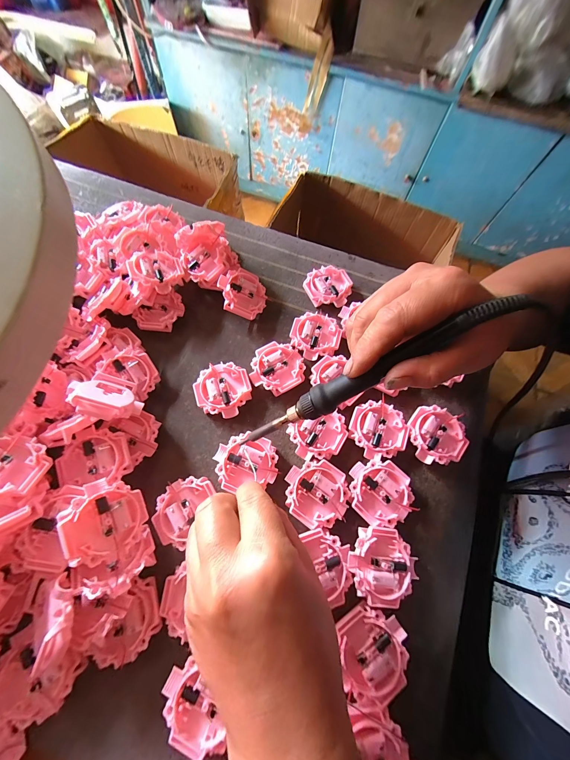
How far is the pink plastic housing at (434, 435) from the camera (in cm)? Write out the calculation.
Endpoints: (410, 440), (468, 440)
Actual size ≈ 5.5 cm
Apparent size = 468 − 410 = 58 px
Focal length ≈ 280 px
Distance = focal length × actual size / apparent size = 280 × 5.5 / 58 = 26.6 cm
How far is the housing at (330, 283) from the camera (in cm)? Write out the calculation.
Endpoints: (302, 285), (352, 285)
Actual size ≈ 5.8 cm
Apparent size = 352 − 302 = 50 px
Distance = focal length × actual size / apparent size = 280 × 5.8 / 50 = 32.5 cm
